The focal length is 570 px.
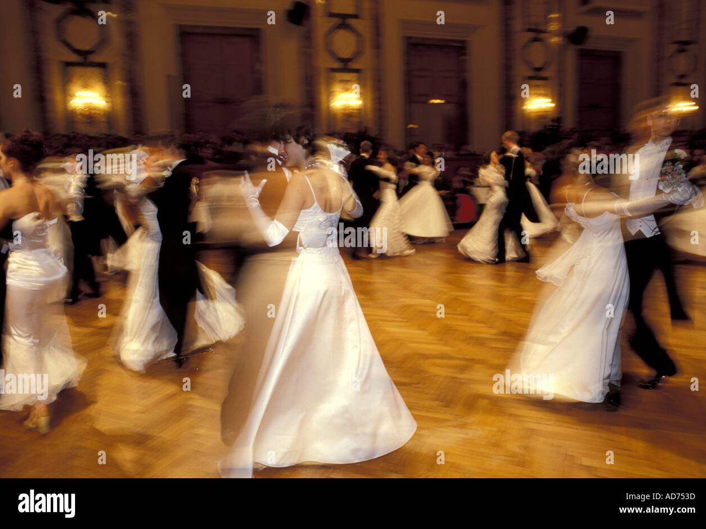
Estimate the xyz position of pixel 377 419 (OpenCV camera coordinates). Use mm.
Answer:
(95, 606, 2232)

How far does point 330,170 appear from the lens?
7.13 ft

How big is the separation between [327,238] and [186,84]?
8228 mm

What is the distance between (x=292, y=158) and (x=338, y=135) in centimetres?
786

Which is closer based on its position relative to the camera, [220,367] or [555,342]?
[555,342]

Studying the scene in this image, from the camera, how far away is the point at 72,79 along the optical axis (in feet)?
28.5

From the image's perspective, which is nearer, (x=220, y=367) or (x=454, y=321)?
(x=220, y=367)

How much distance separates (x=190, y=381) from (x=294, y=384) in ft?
3.87

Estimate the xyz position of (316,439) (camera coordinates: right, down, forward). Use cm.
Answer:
(-14, 66, 216)

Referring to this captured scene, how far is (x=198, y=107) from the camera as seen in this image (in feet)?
31.7

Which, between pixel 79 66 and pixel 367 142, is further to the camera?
pixel 79 66

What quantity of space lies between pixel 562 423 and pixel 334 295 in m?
1.18

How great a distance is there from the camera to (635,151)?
2586 mm

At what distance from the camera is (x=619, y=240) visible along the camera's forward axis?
2633 millimetres

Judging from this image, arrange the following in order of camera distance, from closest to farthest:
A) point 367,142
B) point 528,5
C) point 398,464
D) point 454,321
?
point 398,464, point 454,321, point 367,142, point 528,5

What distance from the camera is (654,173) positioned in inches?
99.0

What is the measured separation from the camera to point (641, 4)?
11.7 m

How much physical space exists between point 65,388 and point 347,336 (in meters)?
1.59

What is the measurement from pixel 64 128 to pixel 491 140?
7.46m

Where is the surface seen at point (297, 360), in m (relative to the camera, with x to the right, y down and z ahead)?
(-0.21, 0.36, 2.16)

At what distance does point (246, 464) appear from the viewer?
2.05 meters

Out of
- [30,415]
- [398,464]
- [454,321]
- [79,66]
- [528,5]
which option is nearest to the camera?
[398,464]

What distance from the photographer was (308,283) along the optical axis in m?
2.18
